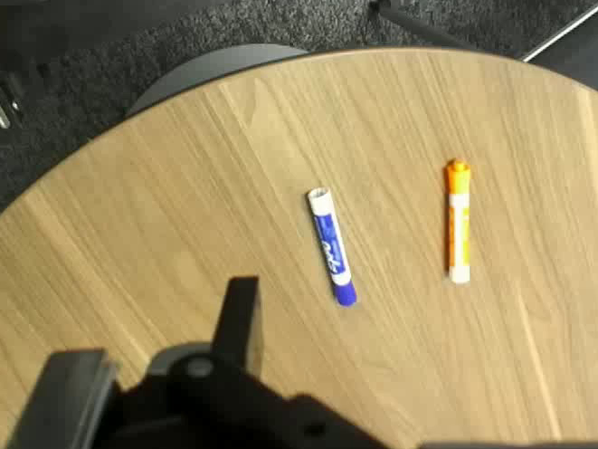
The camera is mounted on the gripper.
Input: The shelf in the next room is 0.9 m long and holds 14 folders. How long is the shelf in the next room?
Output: 0.9 m.
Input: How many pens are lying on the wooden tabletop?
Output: Two.
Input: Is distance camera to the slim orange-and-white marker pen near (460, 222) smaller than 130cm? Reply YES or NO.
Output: YES
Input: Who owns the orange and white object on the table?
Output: The photo can't show that.
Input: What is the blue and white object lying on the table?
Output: It is a dry-erase marker.
